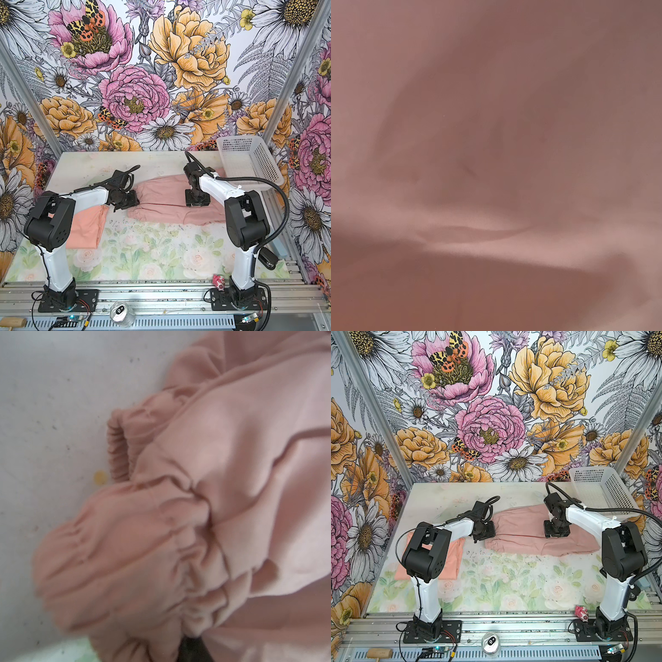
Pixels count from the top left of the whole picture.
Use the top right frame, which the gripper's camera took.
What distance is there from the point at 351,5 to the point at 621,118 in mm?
116

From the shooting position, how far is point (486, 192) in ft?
0.428

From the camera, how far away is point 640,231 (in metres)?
0.149

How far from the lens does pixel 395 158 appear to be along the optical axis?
11.8cm

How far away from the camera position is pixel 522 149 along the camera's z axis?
5.15 inches

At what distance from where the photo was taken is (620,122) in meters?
0.138

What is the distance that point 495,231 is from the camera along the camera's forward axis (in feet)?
0.443

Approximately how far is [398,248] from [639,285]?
0.386 feet

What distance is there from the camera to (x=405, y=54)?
11.2 cm

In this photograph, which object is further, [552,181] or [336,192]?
[552,181]

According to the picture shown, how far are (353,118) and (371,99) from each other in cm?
1.1

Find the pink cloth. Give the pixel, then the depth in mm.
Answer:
(425, 153), 121 mm

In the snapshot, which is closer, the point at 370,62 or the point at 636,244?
the point at 370,62

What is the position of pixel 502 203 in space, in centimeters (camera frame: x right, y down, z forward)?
(0.1, 1.7, 13.3)

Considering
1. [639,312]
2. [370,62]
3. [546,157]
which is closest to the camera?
[370,62]

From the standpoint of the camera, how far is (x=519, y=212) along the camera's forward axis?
0.136 meters

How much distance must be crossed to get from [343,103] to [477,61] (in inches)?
2.22

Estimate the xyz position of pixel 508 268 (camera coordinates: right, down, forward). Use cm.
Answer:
(0.5, 4.7, 14.0)
